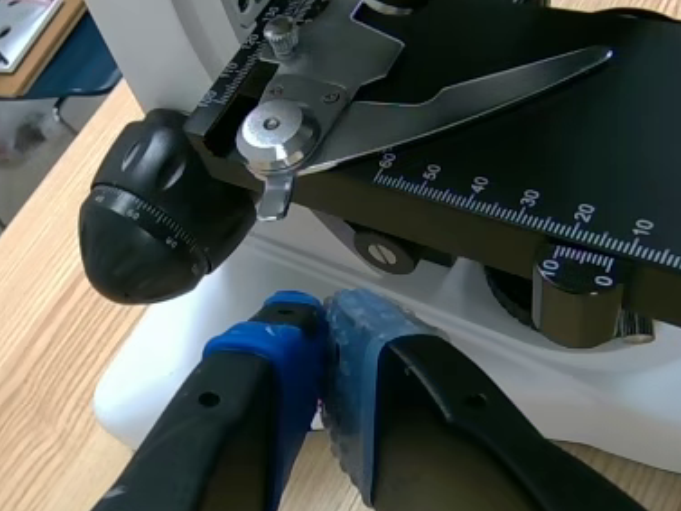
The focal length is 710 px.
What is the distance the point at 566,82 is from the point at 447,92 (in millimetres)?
23

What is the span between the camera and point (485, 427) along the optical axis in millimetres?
89

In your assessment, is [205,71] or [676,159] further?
[205,71]

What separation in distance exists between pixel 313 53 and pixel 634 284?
0.286 ft

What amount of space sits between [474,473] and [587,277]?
0.172ft

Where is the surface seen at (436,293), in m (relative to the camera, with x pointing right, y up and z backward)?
(0.034, -0.014, -0.259)

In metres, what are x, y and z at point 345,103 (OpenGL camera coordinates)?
(0.001, 0.032, -0.158)

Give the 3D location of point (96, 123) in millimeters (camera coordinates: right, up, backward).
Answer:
(-168, 91, -485)

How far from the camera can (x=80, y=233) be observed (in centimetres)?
22.7

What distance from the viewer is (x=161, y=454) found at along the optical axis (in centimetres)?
8.1

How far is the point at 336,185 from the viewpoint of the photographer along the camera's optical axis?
15.1 centimetres

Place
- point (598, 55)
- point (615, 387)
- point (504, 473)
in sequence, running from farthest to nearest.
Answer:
point (615, 387)
point (598, 55)
point (504, 473)

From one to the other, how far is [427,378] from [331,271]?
0.573 ft

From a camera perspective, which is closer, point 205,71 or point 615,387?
point 205,71

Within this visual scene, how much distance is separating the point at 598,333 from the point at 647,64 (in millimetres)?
53

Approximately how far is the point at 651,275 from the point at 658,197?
1.4 cm

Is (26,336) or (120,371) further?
(26,336)

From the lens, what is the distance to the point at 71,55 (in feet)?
3.578

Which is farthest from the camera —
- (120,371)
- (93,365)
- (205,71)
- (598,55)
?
(93,365)

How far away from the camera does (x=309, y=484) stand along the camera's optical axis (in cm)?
30.6

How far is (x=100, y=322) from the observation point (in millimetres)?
385

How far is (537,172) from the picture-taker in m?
0.139

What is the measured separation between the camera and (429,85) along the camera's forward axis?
156 millimetres
